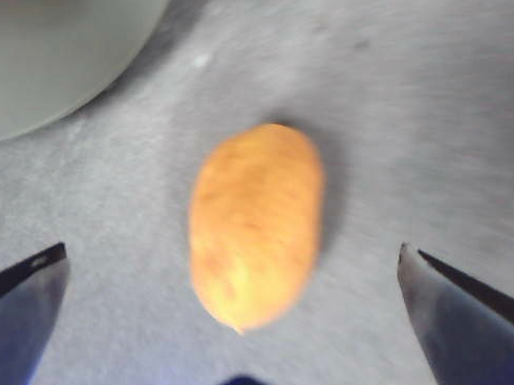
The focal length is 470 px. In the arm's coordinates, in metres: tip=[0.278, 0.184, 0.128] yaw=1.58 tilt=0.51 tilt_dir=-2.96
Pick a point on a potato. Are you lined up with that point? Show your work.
Potato: pixel (256, 225)
Where the gripper would land: (250, 246)
Error right in the image ≈ 0.003 m
Error up in the image ≈ 0.009 m
Image right, in the arm's axes = (cos(yaw), sin(yaw)) = (cos(1.58), sin(1.58)) = (-0.009, 1.000)
Image up, in the arm's axes = (-sin(yaw), cos(yaw)) = (-1.000, -0.009)
Move = error right × image right + error up × image up = 0.003 × (-0.009, 1.000) + 0.009 × (-1.000, -0.009) = (-0.009, 0.003) m
Target = tip + move = (0.278, 0.184) + (-0.009, 0.003) = (0.269, 0.187) m
Length of the move = √((-0.009)² + 0.003²) = 0.009 m
Lined up (within 0.02 m)? 0.009 < 0.02, so yes
